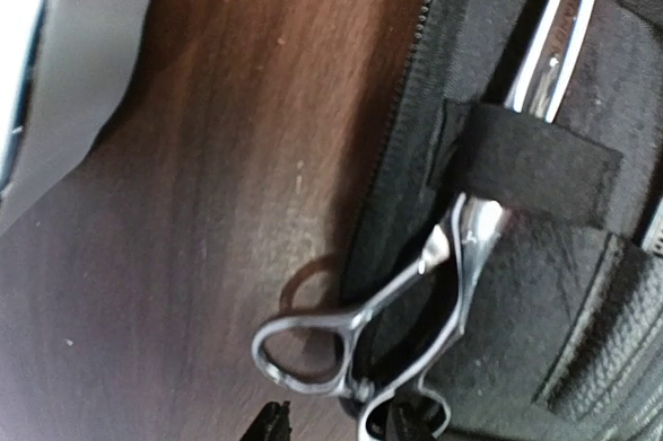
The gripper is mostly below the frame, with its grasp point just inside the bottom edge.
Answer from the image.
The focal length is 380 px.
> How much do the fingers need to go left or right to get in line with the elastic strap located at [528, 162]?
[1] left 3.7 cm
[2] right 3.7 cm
2
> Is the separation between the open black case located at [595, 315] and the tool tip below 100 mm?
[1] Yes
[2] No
1
